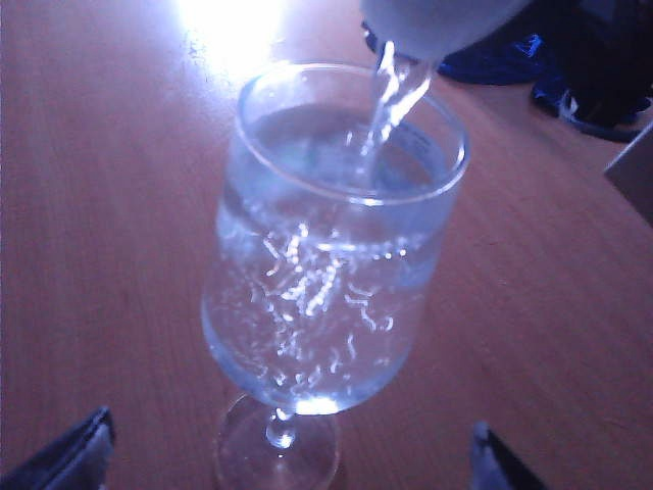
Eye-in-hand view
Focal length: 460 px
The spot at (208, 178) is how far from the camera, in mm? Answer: The depth is 410 mm.
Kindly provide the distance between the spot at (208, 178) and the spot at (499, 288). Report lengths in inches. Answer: Close to 10.5 in.
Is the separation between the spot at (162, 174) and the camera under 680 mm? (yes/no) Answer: yes
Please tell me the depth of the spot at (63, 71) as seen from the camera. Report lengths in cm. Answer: 47.2 cm.
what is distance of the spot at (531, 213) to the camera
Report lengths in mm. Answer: The depth is 456 mm.
